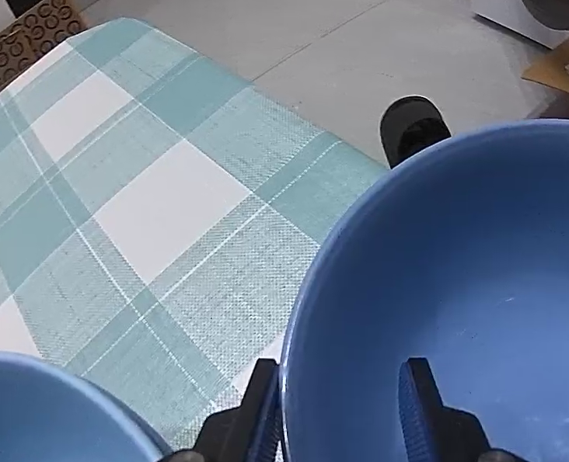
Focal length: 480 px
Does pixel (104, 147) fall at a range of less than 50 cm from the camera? yes
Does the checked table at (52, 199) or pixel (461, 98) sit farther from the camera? Pixel (461, 98) is deeper.
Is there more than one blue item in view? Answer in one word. Yes
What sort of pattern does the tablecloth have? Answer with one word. Checked
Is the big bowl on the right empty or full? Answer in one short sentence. The part of the bowl that can be seen is empty.
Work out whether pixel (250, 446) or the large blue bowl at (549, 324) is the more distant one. The large blue bowl at (549, 324) is further away.
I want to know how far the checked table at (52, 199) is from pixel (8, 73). Looks like 81.6 cm.
